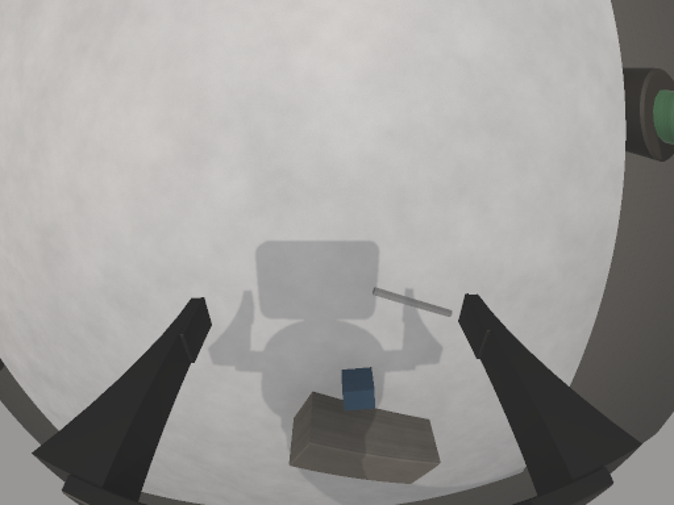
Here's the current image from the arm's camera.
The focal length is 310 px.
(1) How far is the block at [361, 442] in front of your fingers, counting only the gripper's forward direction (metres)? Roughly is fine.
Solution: roughly 0.05 metres
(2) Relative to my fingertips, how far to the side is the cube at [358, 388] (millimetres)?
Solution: right: 21 millimetres
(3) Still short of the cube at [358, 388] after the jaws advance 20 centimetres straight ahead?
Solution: no
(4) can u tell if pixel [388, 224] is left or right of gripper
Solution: right
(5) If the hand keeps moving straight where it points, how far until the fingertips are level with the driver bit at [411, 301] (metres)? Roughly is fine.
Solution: roughly 0.10 metres
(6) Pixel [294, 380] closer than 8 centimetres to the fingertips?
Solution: no
